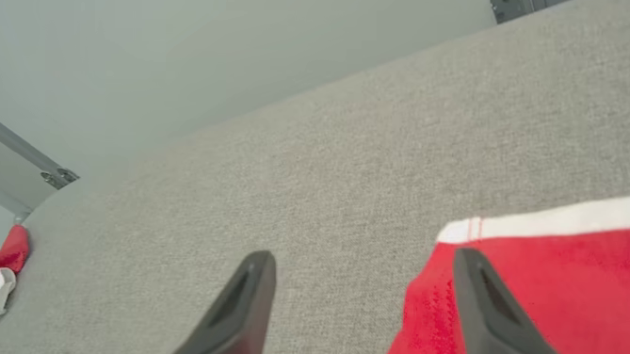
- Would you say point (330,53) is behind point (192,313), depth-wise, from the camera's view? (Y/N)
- Y
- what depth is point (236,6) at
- Around 0.683 meters
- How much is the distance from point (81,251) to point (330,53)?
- Around 0.449 meters
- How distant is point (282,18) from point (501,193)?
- Around 0.546 meters
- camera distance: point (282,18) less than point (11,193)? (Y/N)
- Y
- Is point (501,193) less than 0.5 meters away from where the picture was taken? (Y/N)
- Y
